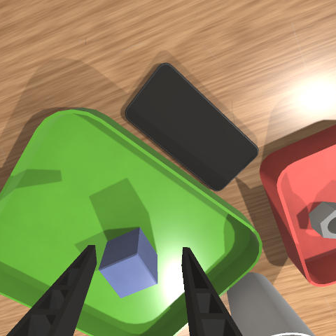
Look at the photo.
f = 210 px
Under 11 cm from the camera, the block at (130, 263)?
nope
From the cup at (263, 309), how far is the tray at (100, 205) in cm?
22.5 cm
What is the distance between the camera and the tray at (100, 205) in cm?
25.9 cm
I'd like the distance from the camera to the phone at (190, 128). Measure in cm.
22.9 cm
